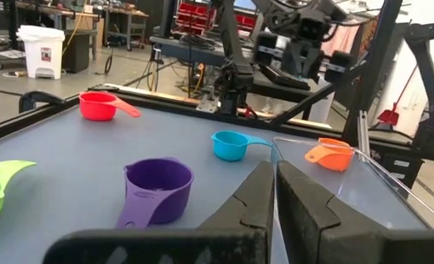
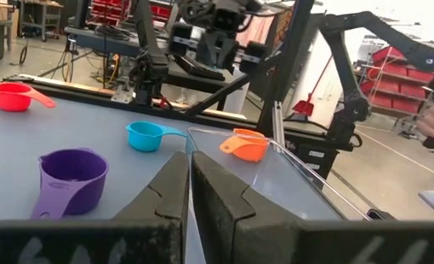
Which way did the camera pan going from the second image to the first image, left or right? left
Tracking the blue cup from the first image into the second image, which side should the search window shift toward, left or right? left
